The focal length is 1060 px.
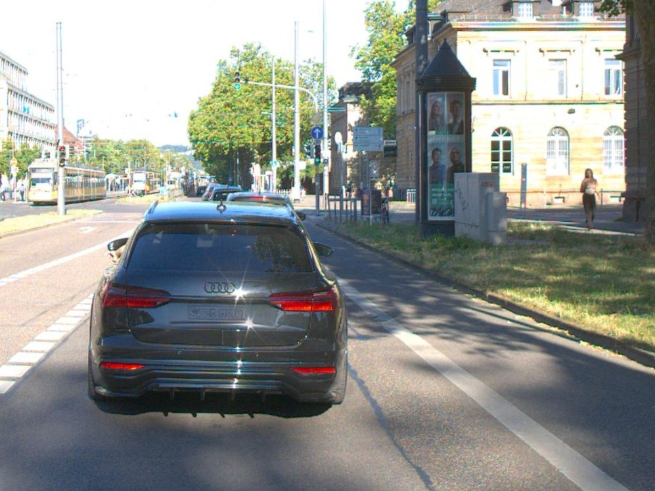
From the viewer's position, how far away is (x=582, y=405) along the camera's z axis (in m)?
8.01

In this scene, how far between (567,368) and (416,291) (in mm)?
7414

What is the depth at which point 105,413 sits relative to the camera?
22.2 feet

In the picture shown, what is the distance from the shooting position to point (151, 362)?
6825 millimetres

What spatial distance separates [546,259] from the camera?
19.9 m

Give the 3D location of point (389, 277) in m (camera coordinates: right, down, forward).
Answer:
(1.11, 0.55, 19.62)

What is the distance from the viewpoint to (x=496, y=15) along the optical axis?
211ft

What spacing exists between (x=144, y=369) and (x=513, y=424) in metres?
2.50

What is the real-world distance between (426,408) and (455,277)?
1072 cm

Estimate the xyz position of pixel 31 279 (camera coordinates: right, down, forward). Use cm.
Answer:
(-487, 55, 1717)

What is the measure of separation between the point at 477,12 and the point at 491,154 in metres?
9.60

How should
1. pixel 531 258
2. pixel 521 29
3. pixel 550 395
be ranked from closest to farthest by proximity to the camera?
pixel 550 395
pixel 531 258
pixel 521 29

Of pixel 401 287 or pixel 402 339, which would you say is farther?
pixel 401 287

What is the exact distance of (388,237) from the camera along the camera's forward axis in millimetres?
29238

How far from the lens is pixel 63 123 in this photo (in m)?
48.3

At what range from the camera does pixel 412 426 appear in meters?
7.31

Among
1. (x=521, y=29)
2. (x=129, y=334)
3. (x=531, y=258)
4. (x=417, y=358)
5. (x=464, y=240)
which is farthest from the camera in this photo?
(x=521, y=29)

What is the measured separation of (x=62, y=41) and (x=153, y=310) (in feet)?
145

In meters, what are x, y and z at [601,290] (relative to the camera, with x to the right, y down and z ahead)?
(3.69, 0.57, 14.85)

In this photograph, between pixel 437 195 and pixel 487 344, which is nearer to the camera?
pixel 487 344

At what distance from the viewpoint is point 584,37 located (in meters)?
64.4

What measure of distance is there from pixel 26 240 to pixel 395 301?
1600 cm
